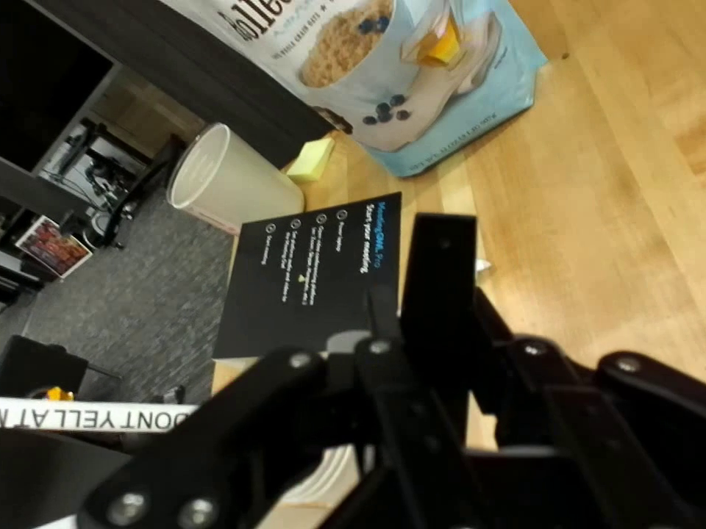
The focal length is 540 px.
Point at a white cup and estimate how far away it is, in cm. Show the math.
Pixel: (230, 188)
Edges: (209, 222), (262, 158)
Span in the image = √((262 - 209)² + (222 - 158)²) = 83 px
True span ≈ 8.9 cm
Distance = focal length × true span / span in the image = 540 × 8.9 / 83 = 57.9 cm
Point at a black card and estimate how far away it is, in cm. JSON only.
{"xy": [315, 256], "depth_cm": 50.3}
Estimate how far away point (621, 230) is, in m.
0.327
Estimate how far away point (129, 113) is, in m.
5.128
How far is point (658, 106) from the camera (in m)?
0.345
